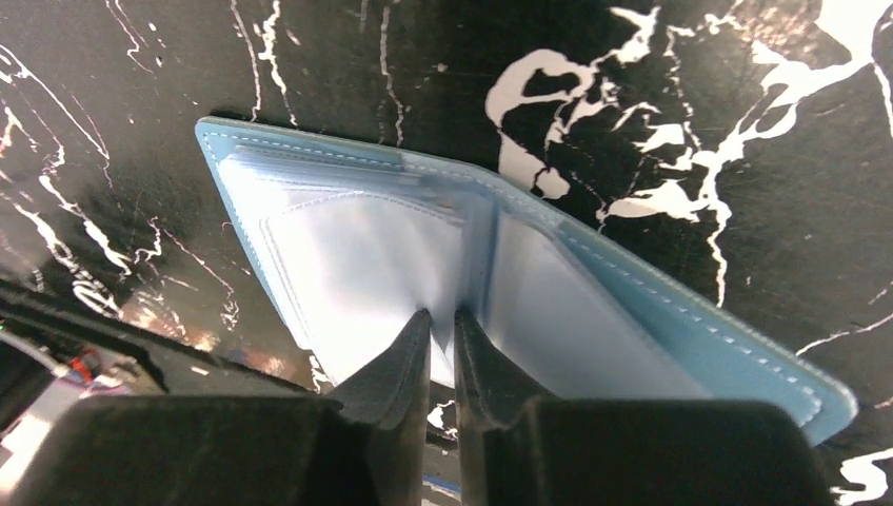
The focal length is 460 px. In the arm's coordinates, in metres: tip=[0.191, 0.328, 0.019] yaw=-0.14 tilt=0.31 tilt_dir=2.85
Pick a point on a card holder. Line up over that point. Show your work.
Card holder: at (385, 232)
Where the gripper would land: (441, 316)
Error right in the picture ≈ -0.013 m
Error up in the picture ≈ 0.040 m
Picture right, in the arm's axes = (cos(yaw), sin(yaw)) = (cos(-0.14), sin(-0.14)) = (0.990, -0.140)
Picture up, in the arm's axes = (-sin(yaw), cos(yaw)) = (0.140, 0.990)
Move = error right × picture right + error up × picture up = -0.013 × (0.990, -0.140) + 0.040 × (0.140, 0.990) = (-0.007, 0.041) m
Target = tip + move = (0.191, 0.328) + (-0.007, 0.041) = (0.184, 0.369) m
Distance to move = √((-0.007)² + 0.041²) = 0.042 m
Already lined up (within 0.02 m)? 0.042 ≥ 0.02, so no
